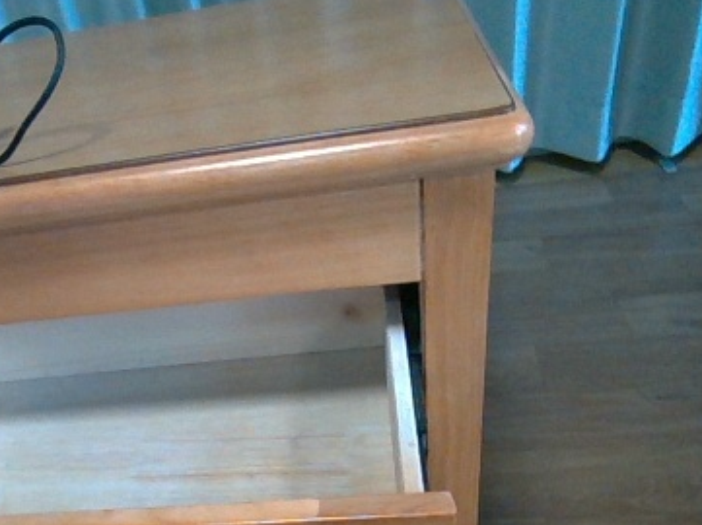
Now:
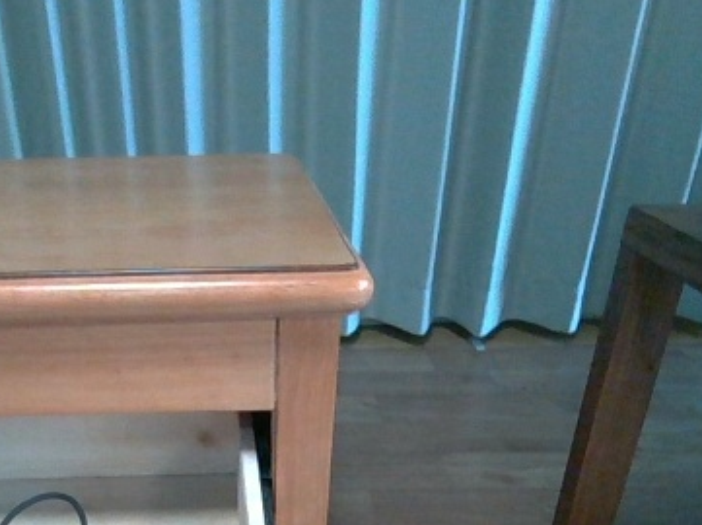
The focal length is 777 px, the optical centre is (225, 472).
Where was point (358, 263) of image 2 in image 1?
[515, 103]
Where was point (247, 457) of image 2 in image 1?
[394, 334]
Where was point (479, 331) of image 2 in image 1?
[670, 149]
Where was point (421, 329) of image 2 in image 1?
[597, 154]
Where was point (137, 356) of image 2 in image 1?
[270, 236]
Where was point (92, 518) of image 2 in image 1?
[239, 402]
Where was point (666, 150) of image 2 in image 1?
out of view
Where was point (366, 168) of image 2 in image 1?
out of view
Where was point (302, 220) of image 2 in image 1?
[449, 55]
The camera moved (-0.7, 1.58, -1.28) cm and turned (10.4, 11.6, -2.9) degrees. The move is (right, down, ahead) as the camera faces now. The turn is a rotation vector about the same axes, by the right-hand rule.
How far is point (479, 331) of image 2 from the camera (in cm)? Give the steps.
Match in image 1: (670, 149)
Lens distortion: small
With the camera's turn undone = (670, 149) rotated by (-10.4, -11.6, 2.9) degrees = (474, 340)
Shift in y = 340 - 331 = 9 px, too small to triangulate
Depth by eye ≈ 158.8 cm
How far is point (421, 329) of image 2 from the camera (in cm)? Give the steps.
Match in image 1: (597, 154)
Lens distortion: small
With the camera's turn undone = (597, 154) rotated by (-10.4, -11.6, 2.9) degrees = (415, 338)
Shift in y = 338 - 329 = 9 px, too small to triangulate
Depth by eye ≈ 159.7 cm
